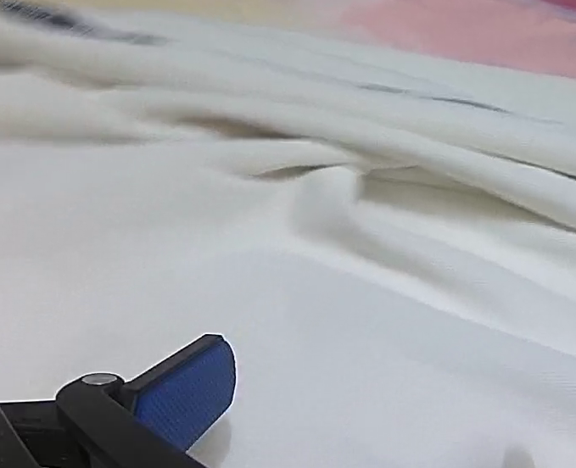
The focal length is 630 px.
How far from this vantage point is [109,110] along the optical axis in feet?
0.949

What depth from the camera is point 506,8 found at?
0.568 metres

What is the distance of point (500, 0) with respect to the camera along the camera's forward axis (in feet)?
1.902

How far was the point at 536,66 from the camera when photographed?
1.689ft

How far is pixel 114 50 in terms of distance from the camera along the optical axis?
0.307 m

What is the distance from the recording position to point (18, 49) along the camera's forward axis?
319mm
